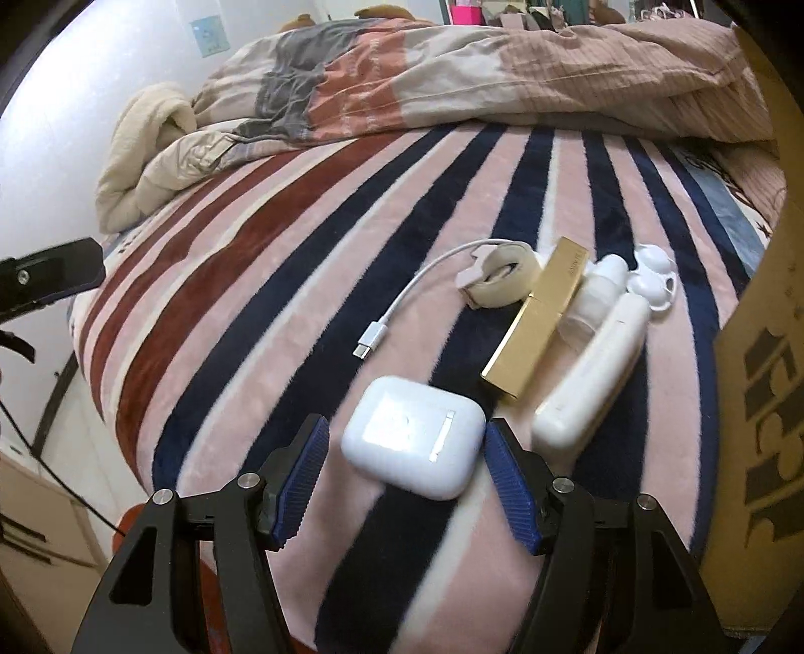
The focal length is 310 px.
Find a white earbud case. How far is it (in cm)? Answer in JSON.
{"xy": [414, 435], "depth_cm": 10.7}
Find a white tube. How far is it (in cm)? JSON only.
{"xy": [595, 374], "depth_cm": 9.3}
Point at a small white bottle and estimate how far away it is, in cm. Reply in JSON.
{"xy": [600, 289], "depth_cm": 12.4}
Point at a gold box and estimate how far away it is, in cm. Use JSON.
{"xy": [538, 335], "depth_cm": 12.0}
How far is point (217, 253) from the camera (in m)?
0.25
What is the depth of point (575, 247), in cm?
13.0
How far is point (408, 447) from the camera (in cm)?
10.5
